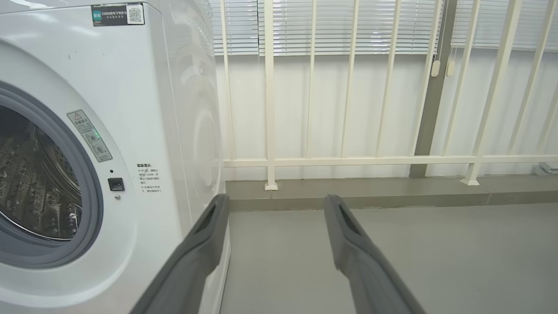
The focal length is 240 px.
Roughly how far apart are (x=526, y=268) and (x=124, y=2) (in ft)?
3.988

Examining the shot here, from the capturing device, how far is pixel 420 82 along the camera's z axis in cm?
118.5

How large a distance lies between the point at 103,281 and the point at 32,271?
0.133 m

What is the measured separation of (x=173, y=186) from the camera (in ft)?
1.115

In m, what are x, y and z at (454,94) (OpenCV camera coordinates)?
(0.839, -0.298, 1.174)

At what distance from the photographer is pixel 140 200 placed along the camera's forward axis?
33.8cm

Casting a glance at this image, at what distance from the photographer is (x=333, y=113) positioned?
1.176 m

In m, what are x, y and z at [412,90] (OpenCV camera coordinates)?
(0.642, -0.323, 1.190)

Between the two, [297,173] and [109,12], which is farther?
[297,173]

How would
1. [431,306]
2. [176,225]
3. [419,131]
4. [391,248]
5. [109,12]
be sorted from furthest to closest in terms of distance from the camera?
[419,131] → [391,248] → [431,306] → [176,225] → [109,12]

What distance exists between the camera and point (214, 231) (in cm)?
8.0

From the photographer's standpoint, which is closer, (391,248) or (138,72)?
(138,72)

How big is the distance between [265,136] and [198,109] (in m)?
0.689

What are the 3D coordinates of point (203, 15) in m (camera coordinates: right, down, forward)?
(-0.163, -0.305, 0.510)

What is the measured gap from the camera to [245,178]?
121.3 centimetres

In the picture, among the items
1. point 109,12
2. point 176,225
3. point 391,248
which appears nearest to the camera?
point 109,12

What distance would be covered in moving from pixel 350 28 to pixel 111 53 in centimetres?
100.4

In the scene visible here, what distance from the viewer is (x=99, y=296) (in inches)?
15.08

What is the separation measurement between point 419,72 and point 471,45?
0.237m

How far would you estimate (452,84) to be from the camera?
3.852ft

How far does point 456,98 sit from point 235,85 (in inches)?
40.84

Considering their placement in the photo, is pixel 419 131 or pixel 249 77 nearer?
pixel 249 77

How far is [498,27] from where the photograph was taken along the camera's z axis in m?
1.091
